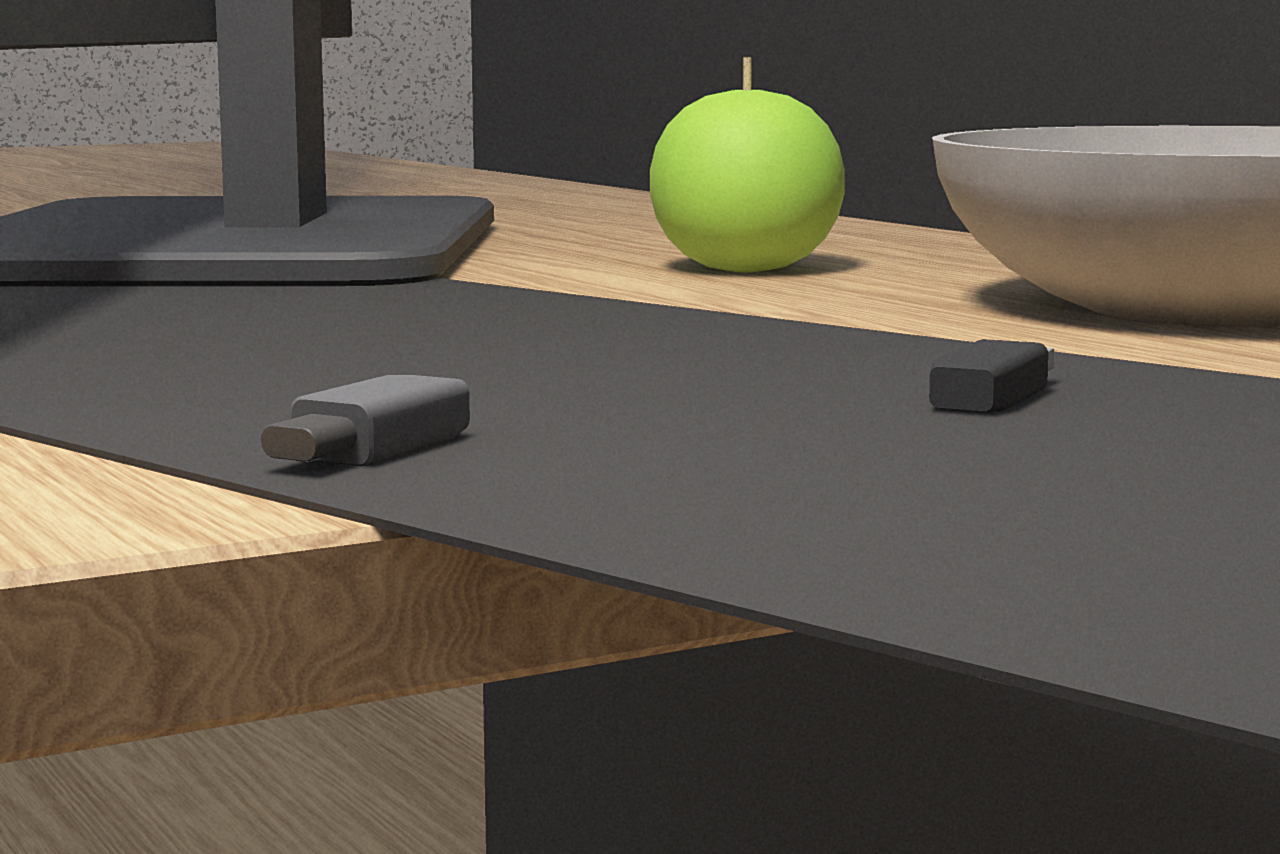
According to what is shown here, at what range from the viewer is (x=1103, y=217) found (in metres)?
0.523

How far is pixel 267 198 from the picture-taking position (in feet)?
2.333

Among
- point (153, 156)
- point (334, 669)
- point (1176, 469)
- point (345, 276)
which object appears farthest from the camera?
point (153, 156)

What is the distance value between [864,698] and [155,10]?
2.271ft

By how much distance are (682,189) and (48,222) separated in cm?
22.8

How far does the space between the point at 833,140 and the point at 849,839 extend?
0.652 metres

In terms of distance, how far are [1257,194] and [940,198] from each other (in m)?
0.599

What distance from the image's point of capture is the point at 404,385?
389 millimetres

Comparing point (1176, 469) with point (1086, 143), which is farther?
point (1086, 143)

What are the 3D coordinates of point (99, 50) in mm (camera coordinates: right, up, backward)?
(-671, 467, -2674)

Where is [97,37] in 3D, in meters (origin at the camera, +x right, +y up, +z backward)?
(-0.142, 0.102, -0.565)

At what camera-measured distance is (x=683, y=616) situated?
1.199 feet

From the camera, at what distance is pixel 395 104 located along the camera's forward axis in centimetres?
278.8

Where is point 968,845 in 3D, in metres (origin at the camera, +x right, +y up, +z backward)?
(0.173, -0.220, -1.132)

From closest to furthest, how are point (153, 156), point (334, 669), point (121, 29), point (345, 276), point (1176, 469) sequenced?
1. point (334, 669)
2. point (1176, 469)
3. point (121, 29)
4. point (345, 276)
5. point (153, 156)

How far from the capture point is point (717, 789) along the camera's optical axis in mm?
1358

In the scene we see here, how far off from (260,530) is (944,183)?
0.293 m

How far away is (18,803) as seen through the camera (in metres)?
2.396

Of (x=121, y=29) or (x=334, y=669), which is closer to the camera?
(x=334, y=669)

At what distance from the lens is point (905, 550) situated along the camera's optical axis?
31.3cm

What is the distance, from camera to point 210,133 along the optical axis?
8.955 feet

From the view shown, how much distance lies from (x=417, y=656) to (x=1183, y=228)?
0.831 feet
